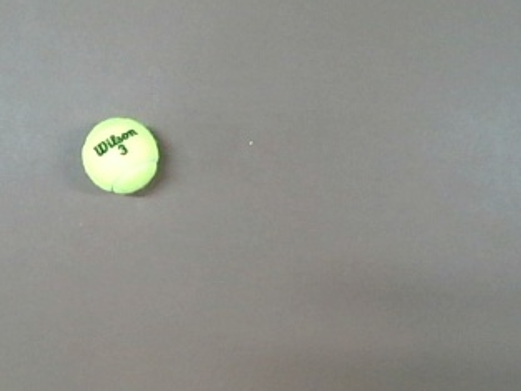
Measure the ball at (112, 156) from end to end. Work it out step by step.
Physical size ≈ 6.7 cm
Opposite edges: (82, 156), (158, 156)
Apparent size = 158 − 82 = 76 px
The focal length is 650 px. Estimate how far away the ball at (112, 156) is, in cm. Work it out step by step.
Depth = focal length × physical size / apparent size = 650 × 6.7 / 76 = 57.3 cm
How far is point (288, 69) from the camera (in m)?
0.611
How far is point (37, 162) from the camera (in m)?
0.623
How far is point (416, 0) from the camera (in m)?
0.603
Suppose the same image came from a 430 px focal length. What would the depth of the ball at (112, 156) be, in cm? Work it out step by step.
Depth = focal length × physical size / apparent size = 430 × 6.7 / 76 = 37.9 cm
